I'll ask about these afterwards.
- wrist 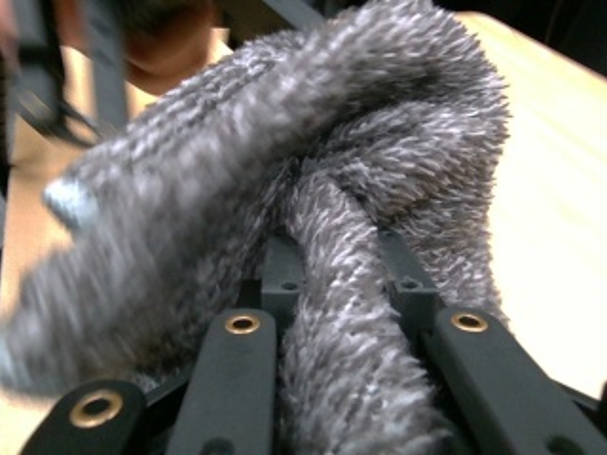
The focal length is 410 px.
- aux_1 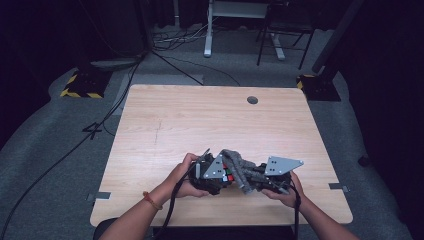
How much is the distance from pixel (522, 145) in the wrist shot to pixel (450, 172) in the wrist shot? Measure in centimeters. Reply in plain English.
The estimated distance from pixel (450, 172) in the wrist shot to pixel (522, 145) in the wrist shot is 31.7 centimetres.
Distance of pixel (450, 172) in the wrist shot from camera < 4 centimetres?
no
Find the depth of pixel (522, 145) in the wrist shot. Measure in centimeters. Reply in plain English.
The camera's distance to pixel (522, 145) in the wrist shot comes out to 35.8 centimetres.
